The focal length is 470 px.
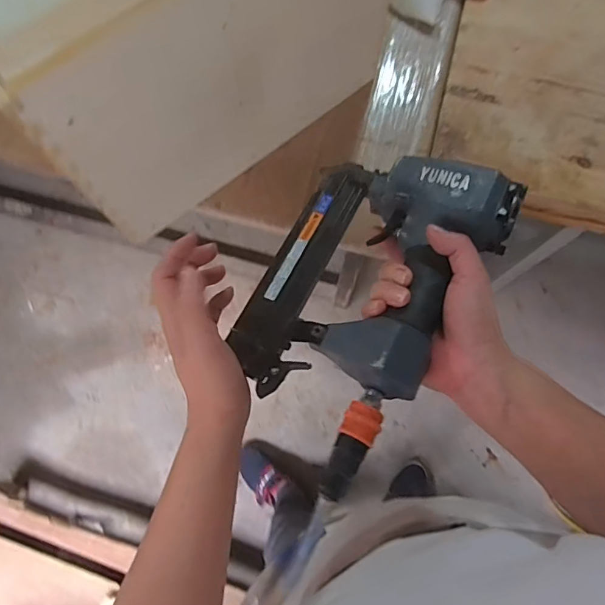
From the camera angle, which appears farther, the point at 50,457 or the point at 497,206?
the point at 50,457

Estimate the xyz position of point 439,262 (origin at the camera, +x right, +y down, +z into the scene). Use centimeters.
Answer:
(10.4, -3.1, 35.7)

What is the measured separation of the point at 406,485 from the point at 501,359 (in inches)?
40.65

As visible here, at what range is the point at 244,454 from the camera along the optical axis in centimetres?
124.1

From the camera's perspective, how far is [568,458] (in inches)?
12.32

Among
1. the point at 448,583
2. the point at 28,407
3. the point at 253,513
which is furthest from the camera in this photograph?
the point at 28,407

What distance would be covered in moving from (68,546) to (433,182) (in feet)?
3.943

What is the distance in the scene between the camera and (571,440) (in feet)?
1.022

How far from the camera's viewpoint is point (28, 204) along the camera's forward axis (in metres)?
1.386

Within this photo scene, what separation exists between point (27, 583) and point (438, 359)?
1.195m

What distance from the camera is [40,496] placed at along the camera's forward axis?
1.224m

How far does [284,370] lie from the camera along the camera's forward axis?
352mm

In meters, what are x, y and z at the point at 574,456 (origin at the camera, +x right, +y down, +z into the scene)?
(0.175, 0.098, 0.311)

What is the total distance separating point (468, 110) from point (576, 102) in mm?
145

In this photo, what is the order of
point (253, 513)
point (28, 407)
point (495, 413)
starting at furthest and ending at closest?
1. point (28, 407)
2. point (253, 513)
3. point (495, 413)

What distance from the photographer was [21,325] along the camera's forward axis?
4.489 feet

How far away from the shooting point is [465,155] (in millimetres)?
598

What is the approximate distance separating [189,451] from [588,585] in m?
0.238

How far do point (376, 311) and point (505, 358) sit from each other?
9.2 centimetres

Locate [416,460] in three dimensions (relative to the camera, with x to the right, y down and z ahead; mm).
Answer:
(299, 412, 1272)

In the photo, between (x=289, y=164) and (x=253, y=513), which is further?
(x=253, y=513)

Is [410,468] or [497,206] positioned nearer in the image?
[497,206]

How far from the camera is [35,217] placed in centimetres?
139.4
